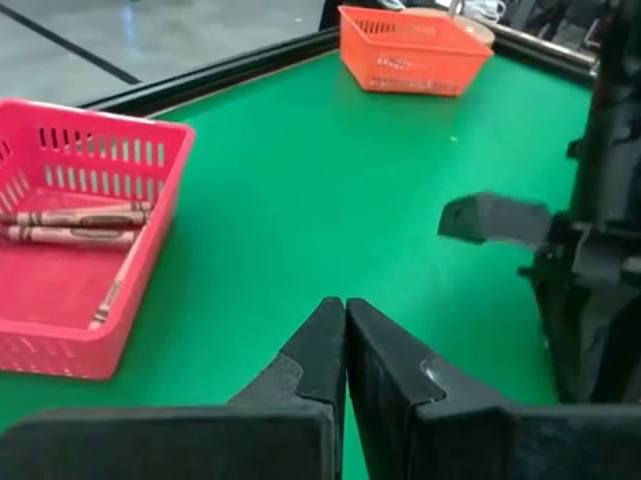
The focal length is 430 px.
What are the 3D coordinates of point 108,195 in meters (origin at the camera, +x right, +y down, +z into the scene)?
(-0.142, -0.030, 0.284)

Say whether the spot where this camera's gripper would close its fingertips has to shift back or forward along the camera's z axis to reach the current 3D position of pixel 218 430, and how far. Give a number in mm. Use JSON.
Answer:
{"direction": "back", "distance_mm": 75}

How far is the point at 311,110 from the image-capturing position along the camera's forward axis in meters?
0.44

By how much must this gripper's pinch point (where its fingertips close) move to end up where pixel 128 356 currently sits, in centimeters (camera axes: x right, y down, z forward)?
(-9.9, 3.7, 9.6)

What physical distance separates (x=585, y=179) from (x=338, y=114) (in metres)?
0.28

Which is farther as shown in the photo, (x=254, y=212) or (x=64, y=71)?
(x=64, y=71)

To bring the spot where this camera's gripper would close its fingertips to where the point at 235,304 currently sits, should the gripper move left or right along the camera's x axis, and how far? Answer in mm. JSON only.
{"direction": "left", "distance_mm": 54}

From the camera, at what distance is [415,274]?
285 millimetres

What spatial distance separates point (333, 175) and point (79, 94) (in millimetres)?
1854

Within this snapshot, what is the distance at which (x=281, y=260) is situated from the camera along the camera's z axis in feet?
0.90

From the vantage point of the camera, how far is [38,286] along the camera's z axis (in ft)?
0.73

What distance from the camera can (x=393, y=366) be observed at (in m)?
0.07

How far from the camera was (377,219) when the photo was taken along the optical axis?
1.053ft

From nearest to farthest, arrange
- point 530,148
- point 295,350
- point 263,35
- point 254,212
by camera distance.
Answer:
point 295,350
point 254,212
point 530,148
point 263,35

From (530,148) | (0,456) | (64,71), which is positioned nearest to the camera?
(0,456)

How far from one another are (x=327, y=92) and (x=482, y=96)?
0.690ft

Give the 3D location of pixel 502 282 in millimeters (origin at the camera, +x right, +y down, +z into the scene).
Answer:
(122, 28, 294)

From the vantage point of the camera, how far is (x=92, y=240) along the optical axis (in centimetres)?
24.4

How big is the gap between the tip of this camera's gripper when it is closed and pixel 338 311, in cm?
1.3

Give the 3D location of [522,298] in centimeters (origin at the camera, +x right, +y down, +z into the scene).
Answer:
(13.2, 3.8, 28.5)

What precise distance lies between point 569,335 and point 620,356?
0.02m

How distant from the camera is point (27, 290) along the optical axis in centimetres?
22.0

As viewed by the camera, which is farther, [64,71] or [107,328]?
[64,71]

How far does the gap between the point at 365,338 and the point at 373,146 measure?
0.34m

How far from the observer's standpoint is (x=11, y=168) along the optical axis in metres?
0.25

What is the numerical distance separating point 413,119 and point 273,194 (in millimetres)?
214

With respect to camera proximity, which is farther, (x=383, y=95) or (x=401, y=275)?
(x=383, y=95)
